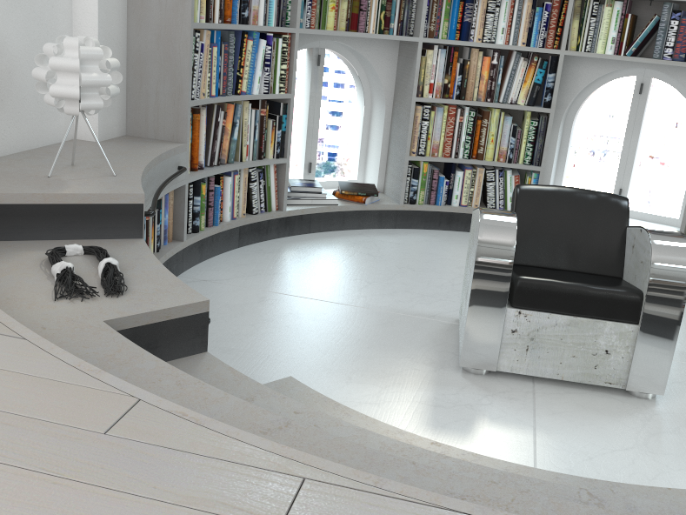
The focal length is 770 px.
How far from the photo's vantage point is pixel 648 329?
3.06m

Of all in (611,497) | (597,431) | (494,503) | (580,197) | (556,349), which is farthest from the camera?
(580,197)

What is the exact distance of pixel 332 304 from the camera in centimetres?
385

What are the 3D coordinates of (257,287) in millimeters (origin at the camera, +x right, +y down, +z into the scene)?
(-441, 155, 3977)

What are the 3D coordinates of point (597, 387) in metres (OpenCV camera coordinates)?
(1.06, 0.54, 3.23)

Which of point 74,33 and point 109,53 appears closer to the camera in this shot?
point 109,53

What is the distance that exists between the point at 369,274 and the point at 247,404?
8.63 ft

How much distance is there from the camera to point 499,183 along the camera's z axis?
534 centimetres

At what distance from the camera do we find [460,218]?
17.7 feet

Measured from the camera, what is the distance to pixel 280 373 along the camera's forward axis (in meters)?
3.07

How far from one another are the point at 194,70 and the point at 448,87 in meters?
1.93

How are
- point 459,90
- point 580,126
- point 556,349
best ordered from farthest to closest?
point 580,126 > point 459,90 > point 556,349

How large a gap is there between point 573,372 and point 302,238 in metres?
2.19

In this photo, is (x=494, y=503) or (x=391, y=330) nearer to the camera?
(x=494, y=503)

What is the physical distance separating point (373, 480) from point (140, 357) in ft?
2.98

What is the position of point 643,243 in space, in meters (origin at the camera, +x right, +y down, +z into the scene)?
(1.22, -0.06, 3.15)

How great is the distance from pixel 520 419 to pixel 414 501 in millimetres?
1828

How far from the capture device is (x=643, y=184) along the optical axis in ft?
93.8

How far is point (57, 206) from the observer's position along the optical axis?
2721 mm

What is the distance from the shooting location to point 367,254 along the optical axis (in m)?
4.70

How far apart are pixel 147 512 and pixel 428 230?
4.40m

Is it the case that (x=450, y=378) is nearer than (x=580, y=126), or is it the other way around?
(x=450, y=378)

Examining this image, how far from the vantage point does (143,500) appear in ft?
3.63
